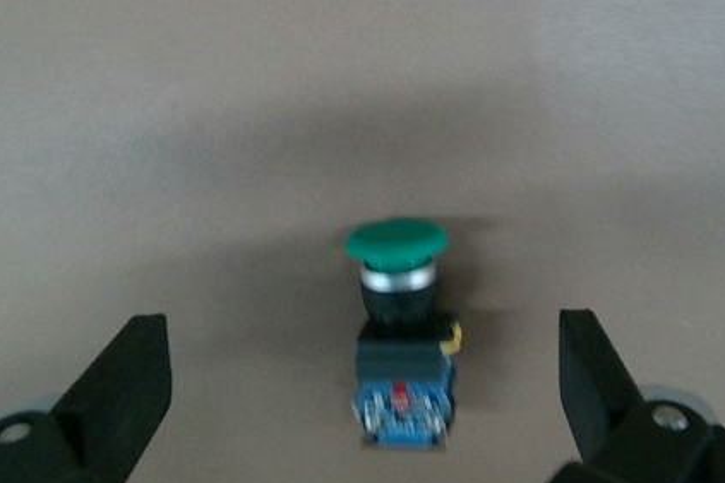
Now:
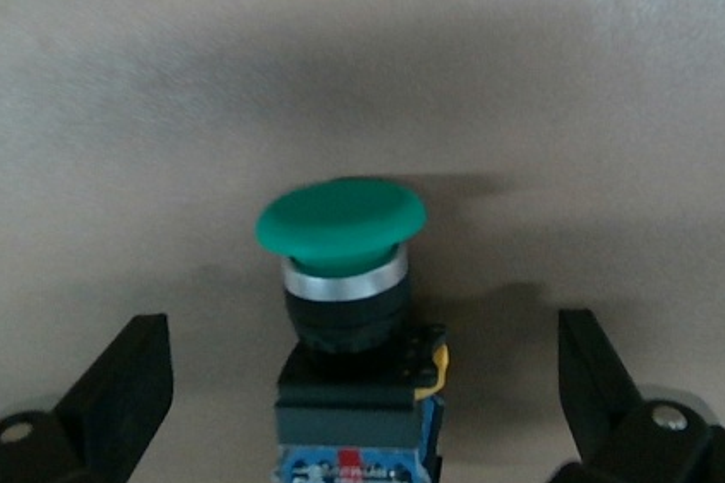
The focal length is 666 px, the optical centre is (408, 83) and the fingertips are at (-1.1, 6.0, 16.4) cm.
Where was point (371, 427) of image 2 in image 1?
[417, 369]
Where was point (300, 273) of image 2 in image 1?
[370, 273]
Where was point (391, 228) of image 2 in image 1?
[427, 247]
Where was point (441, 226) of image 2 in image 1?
[457, 248]
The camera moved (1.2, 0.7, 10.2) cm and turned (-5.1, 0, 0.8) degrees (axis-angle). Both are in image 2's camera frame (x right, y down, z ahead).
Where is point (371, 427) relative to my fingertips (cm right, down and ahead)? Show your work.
Match in image 1: (417, 369)
Lens distortion: small
With the camera's turn undone = (417, 369) rotated by (5.1, 0, -0.8) degrees = (420, 301)
Disparity in y = 301 - 427 = -126 px
Pixels from centre = 301 - 83 = 218 px
Depth = (focal length * move down - pixels from centre * move ahead) / disparity = (666 * 0.7 - 218 * 10.2) / (-126) = (466.2 - 2223.6) / (-126) = -1757.4 / (-126) = 13.9 cm
Right of the camera = (x - centre x) * depth / focal length = (371 - 408) * 13.9 / 666 = -0.8 cm
Down from the camera = (y - centre y) * depth / focal length = (427 - 83) * 13.9 / 666 = 7.2 cm
From the fingertips = (right, down, depth) - fingertips = (-0.8, 7.2, 13.9) - (-1.1, 6.0, 16.4) = (0.3, 1.2, -2.5) cm
Between the fingers? maybe
